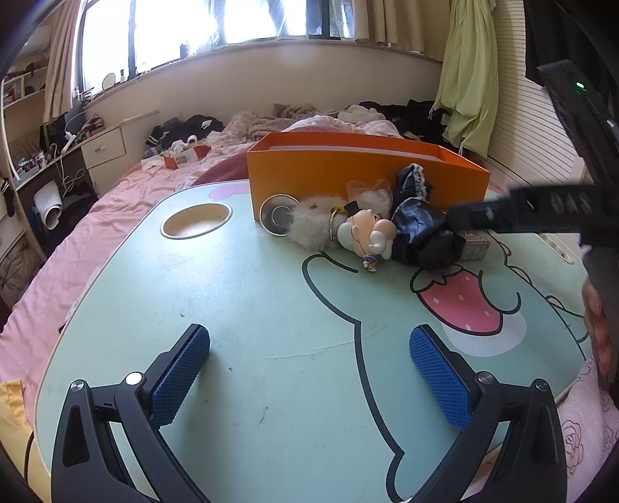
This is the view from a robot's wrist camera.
Question: Is the surface at column 228, row 272 out past 7 cm from the camera?
Answer: yes

Question: Distance from camera: which is greater, the lap table at column 248, row 317 or the round tin at column 279, row 214?
Answer: the round tin

Question: Is the surface at column 512, row 240 or the little doll at column 364, row 232 the nearer one?
Answer: the little doll at column 364, row 232

